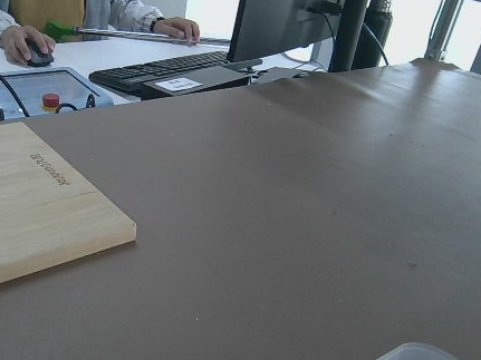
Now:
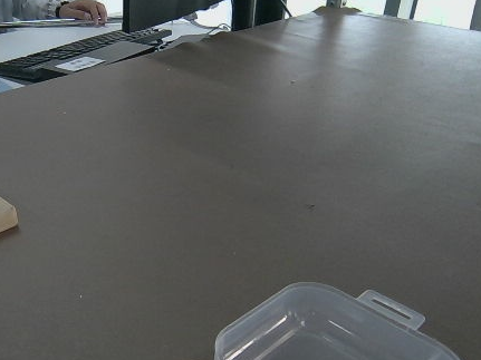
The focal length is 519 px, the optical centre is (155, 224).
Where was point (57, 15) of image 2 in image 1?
[151, 29]
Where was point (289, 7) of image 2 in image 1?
[386, 54]
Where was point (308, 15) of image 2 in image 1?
[405, 65]
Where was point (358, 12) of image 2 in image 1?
[456, 69]
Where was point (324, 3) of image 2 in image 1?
[422, 55]
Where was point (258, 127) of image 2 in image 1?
[358, 176]
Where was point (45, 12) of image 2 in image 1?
[140, 25]
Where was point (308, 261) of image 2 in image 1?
[412, 320]
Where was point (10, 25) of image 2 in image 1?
[105, 33]
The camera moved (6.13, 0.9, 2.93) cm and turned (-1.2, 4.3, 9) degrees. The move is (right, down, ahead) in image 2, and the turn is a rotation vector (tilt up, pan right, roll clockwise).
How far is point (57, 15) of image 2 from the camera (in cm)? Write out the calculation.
Match in image 1: (151, 29)
Lens distortion: small
With the camera's turn undone = (151, 29) rotated by (1.2, -4.3, -9) degrees = (80, 22)
Shift in x = 80 − 57 = 23 px
Pixels from centre = 80 − 155 = -75 px
Depth = (focal length × move right − pixels from centre × move ahead) / shift = (519 × 6.13 − (-75) × 2.93) / 23 = (3181.47 − (-219.75)) / 23 = 3401.22 / 23 = 147.9 cm
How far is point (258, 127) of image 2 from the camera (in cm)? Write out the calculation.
Match in image 1: (358, 176)
Lens distortion: small
With the camera's turn undone = (358, 176) rotated by (1.2, -4.3, -9) degrees = (304, 139)
Shift in x = 304 − 258 = 46 px
Pixels from centre = 304 − 155 = 149 px
Depth = (focal length × move right − pixels from centre × move ahead) / shift = (519 × 6.13 − 149 × 2.93) / 46 = (3181.47 − 436.57) / 46 = 2744.9 / 46 = 59.7 cm
